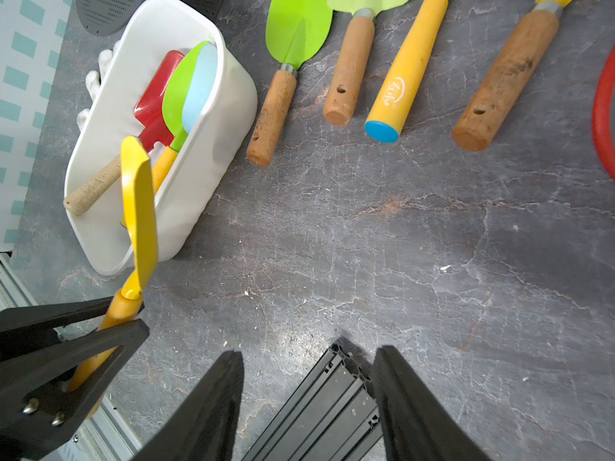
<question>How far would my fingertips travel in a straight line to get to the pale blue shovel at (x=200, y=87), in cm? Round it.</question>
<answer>Around 28 cm.</answer>
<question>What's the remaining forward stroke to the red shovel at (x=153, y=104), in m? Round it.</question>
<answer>Around 0.27 m.</answer>
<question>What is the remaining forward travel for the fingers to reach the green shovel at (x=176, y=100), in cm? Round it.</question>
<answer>Around 26 cm.</answer>
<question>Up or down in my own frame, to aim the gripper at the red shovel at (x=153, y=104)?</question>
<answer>Up.</answer>
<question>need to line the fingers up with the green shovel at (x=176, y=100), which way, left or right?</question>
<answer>Left.</answer>
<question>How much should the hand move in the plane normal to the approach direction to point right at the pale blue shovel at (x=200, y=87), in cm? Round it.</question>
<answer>Left: 12 cm, up: 9 cm.</answer>
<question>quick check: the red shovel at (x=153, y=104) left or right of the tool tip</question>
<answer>Left.</answer>
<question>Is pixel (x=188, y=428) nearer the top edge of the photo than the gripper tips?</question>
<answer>No.</answer>
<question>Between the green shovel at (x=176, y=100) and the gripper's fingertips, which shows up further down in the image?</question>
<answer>The gripper's fingertips.</answer>
